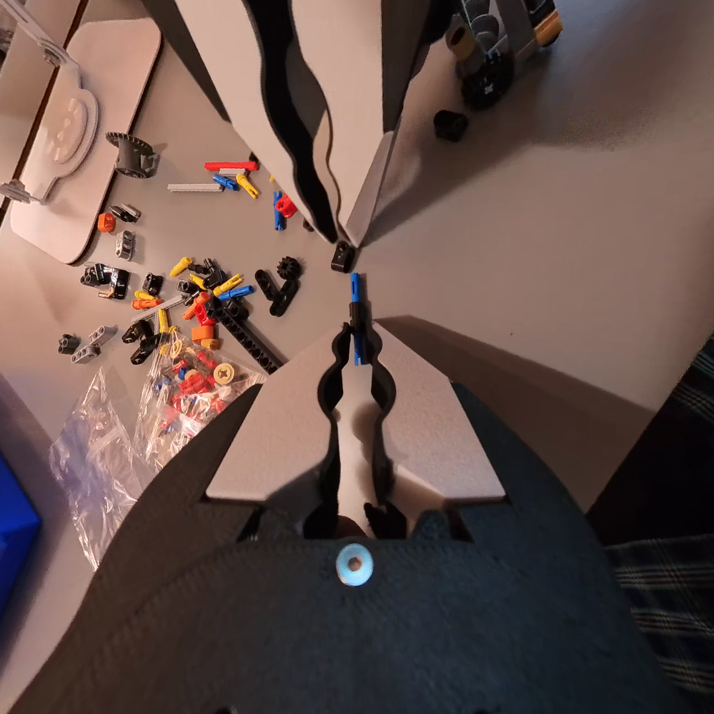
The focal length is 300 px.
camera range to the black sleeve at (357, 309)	15.0 centimeters
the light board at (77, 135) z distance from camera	27.1 centimeters
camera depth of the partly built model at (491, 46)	13.0 centimeters
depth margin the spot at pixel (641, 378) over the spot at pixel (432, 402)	2.3 centimeters
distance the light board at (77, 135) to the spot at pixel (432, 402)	39.3 centimeters
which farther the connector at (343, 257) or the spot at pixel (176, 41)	the connector at (343, 257)
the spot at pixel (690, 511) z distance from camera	16.2 centimeters
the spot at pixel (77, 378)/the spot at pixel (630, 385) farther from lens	the spot at pixel (77, 378)
